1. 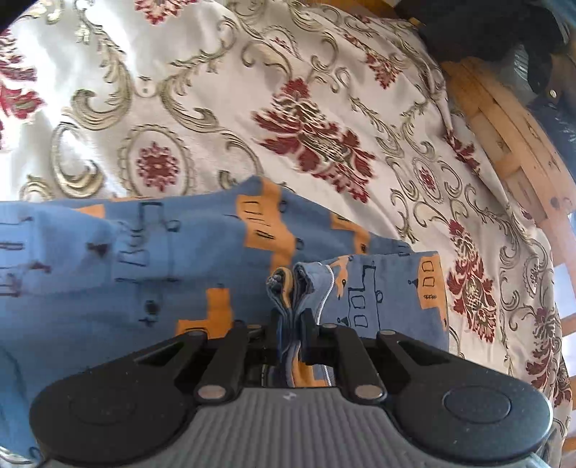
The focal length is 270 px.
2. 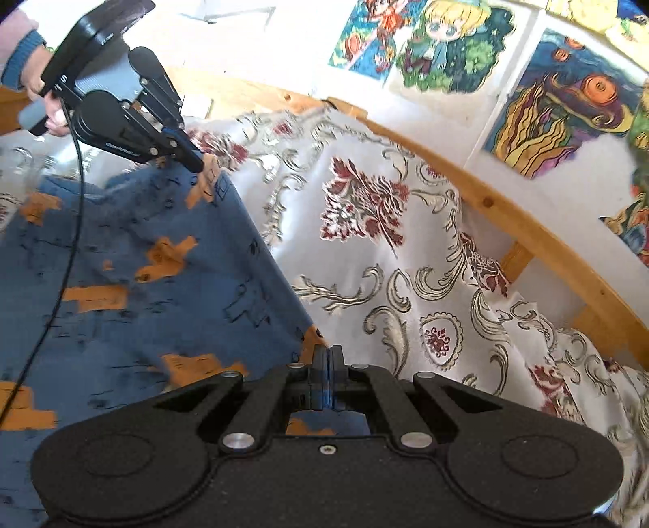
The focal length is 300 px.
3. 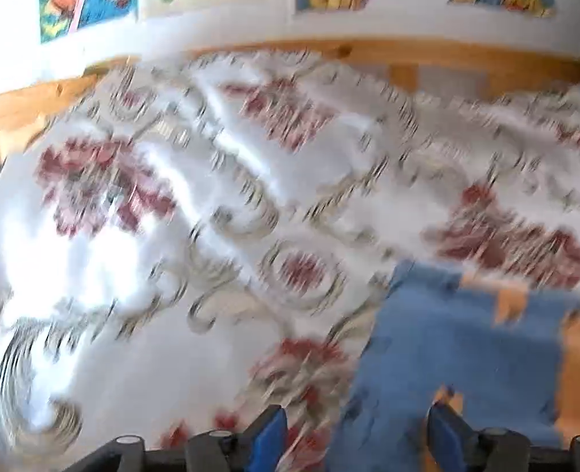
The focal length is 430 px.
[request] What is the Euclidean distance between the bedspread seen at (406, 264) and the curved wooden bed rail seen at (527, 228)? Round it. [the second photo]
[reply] ~29 centimetres
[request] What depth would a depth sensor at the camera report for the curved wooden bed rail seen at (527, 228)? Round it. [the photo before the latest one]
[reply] ~48 centimetres
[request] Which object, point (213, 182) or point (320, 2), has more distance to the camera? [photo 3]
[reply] Point (320, 2)
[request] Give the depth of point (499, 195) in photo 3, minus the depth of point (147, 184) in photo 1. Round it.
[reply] 24 centimetres
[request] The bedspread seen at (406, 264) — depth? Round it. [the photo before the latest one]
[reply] ~39 centimetres
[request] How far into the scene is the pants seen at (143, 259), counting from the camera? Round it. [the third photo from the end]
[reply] ~13 centimetres
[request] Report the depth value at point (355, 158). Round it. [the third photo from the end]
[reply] ~31 centimetres
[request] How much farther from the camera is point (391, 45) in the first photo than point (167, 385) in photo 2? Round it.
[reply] 22 centimetres
